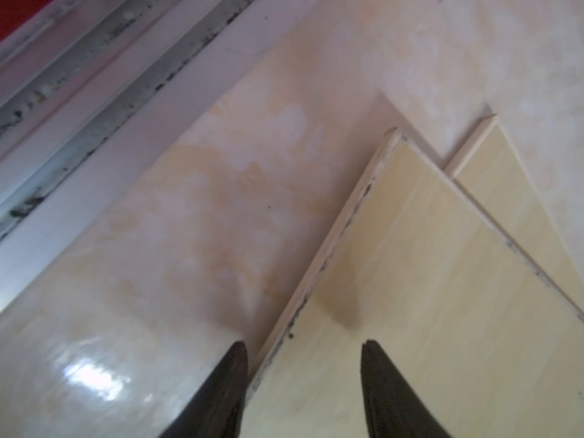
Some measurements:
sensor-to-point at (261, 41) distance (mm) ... 109
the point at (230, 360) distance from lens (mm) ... 84
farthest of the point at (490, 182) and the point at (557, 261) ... point at (557, 261)
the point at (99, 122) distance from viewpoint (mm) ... 104
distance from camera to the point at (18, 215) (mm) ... 100
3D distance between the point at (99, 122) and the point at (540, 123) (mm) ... 238
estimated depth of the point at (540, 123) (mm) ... 145
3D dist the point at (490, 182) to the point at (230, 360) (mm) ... 154
